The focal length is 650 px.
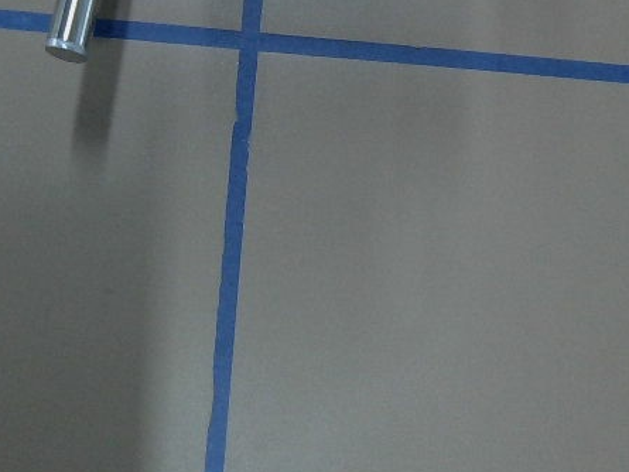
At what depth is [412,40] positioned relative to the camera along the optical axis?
34.9 centimetres

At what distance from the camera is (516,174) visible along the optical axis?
14.05 inches

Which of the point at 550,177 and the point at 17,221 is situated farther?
the point at 550,177

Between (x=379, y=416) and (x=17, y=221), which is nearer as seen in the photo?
(x=17, y=221)

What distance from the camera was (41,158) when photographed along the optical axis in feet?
1.092

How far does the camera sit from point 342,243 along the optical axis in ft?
1.146

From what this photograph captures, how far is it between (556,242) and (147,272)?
219 mm

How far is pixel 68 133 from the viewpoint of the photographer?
33.4 centimetres

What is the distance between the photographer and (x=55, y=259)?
0.335 metres

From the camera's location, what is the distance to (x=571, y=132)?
359mm

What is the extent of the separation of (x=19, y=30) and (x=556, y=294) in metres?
0.318

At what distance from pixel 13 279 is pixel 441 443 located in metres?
0.241

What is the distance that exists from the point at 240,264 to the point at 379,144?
0.098m

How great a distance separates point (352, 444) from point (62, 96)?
0.781ft

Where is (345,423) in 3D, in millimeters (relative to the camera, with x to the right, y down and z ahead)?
(16, 98, 352)

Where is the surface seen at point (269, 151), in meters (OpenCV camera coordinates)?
(-0.024, -0.045, 0.344)

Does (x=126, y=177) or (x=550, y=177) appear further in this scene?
(x=550, y=177)

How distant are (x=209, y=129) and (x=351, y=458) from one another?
189 millimetres

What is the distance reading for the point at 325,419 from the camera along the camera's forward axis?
35.1cm

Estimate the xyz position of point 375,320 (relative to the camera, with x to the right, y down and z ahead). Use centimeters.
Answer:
(3.2, 4.4, 35.2)

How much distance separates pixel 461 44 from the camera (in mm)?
352
